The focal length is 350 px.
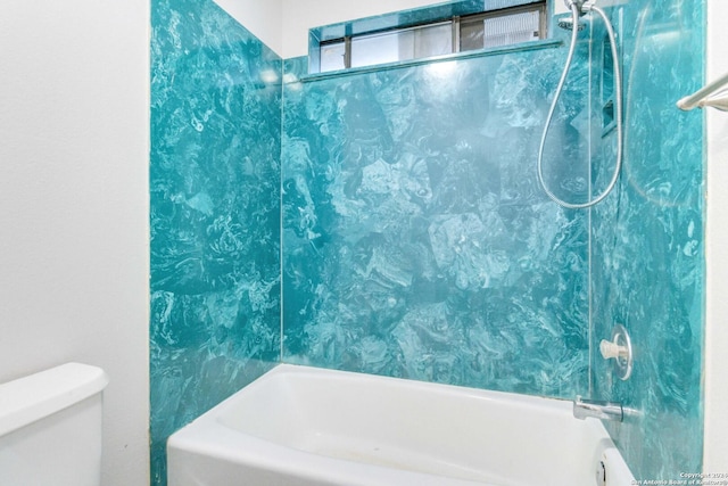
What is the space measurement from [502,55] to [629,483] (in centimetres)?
164

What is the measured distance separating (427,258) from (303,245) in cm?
69

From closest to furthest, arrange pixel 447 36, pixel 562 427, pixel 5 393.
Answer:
1. pixel 5 393
2. pixel 562 427
3. pixel 447 36

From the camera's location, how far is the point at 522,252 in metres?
1.57

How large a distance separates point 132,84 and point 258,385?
1.35 meters

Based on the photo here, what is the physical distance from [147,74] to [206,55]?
311 millimetres

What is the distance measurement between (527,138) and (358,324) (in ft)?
3.98

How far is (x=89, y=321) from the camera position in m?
1.00

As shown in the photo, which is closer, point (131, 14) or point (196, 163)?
point (131, 14)

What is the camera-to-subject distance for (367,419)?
5.67 feet

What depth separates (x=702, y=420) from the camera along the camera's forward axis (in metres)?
0.66

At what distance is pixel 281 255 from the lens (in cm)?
196

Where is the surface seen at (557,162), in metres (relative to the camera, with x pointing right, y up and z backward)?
(0.85, 0.35, -1.51)

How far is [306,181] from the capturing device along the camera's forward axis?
1.90 meters

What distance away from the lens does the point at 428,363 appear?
1720 mm

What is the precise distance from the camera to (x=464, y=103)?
1638 millimetres

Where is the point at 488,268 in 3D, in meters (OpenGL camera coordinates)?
(0.58, -0.12, -1.62)

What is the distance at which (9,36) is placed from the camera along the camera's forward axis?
0.82 metres

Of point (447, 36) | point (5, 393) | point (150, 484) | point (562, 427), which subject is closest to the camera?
point (5, 393)

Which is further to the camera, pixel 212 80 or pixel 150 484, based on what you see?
pixel 212 80

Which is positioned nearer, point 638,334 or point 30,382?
point 30,382

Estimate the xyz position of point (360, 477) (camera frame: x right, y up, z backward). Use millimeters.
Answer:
(-12, -698, -1031)

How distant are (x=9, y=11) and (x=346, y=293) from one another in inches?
59.5
